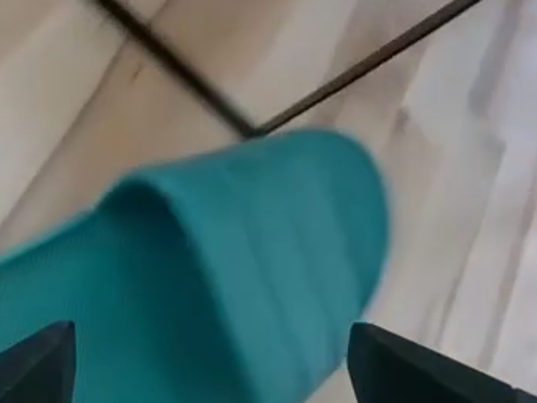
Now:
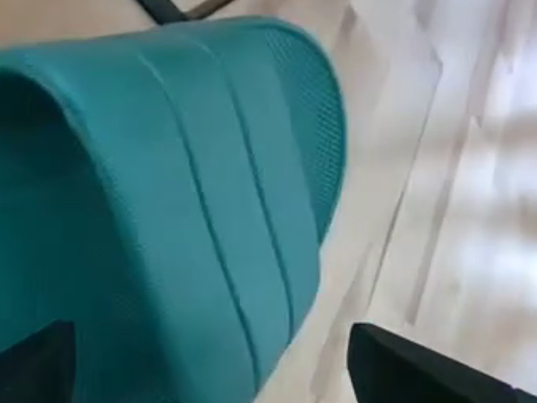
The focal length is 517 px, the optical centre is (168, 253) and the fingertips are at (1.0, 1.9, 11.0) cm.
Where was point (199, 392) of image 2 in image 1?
[256, 388]
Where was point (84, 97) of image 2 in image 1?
[188, 195]
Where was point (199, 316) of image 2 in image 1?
[259, 331]
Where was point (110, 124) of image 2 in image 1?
[202, 210]
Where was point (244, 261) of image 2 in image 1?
[293, 301]
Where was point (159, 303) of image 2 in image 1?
[229, 327]
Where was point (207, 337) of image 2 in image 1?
[265, 351]
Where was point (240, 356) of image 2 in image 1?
[292, 363]
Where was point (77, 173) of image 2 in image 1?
[183, 241]
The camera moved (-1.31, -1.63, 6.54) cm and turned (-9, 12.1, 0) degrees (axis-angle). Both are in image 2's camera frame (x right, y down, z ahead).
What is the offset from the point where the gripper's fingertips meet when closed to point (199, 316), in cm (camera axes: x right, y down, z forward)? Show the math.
In image 1: (259, 331)
Lens distortion: small
With the camera's turn undone = (259, 331) rotated by (9, -12.1, 0) degrees = (148, 248)
Shift in y = 248 - 316 = -68 px
Pixels from centre = 248 - 253 = -5 px
Depth = (focal length * move down - pixels from centre * move ahead) / shift = (517 * (-1.63) - (-5) * 6.54) / (-68) = (-842.71 - (-32.7)) / (-68) = -810.01 / (-68) = 11.9 cm
Right of the camera = (x - centre x) * depth / focal length = (199 - 168) * 11.9 / 517 = 0.7 cm
Down from the camera = (y - centre y) * depth / focal length = (316 - 253) * 11.9 / 517 = 1.5 cm
From the fingertips = (right, down, depth) - fingertips = (0.7, 1.5, 11.9) - (1.0, 1.9, 11.0) = (-0.3, -0.4, 0.9) cm
Would closing now pinch that exact spot? maybe
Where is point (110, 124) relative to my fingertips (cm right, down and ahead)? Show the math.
In image 1: (202, 210)
Lens distortion: small
With the camera's turn undone = (202, 210) rotated by (9, -12.1, 0) degrees = (91, 125)
Shift in x = 91 - 110 = -19 px
Pixels from centre = 91 - 168 = -77 px
Depth = (focal length * move right - pixels from centre * move ahead) / shift = (517 * (-1.31) - (-77) * 6.54) / (-19) = (-677.27 - (-503.58)) / (-19) = -173.69 / (-19) = 9.1 cm
Right of the camera = (x - centre x) * depth / focal length = (110 - 168) * 9.1 / 517 = -1.0 cm
Down from the camera = (y - centre y) * depth / focal length = (124 - 253) * 9.1 / 517 = -2.3 cm
From the fingertips = (right, down, depth) - fingertips = (-1.0, -2.3, 9.1) - (1.0, 1.9, 11.0) = (-2.0, -4.2, -1.9) cm
Would closing now pinch that exact spot? no
